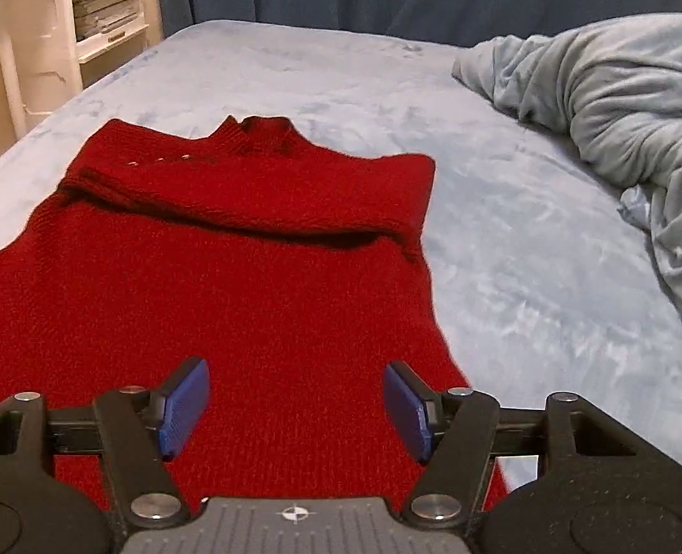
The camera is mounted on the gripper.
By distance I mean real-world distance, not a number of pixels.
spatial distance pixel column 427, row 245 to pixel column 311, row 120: 37.0 cm.
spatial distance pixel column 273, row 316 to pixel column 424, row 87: 82.5 cm.
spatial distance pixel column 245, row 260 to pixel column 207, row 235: 6.2 cm.
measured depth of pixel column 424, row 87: 103.1 cm.
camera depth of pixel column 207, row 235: 49.0 cm.
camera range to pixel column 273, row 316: 41.0 cm.
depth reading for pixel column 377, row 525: 5.6 cm.
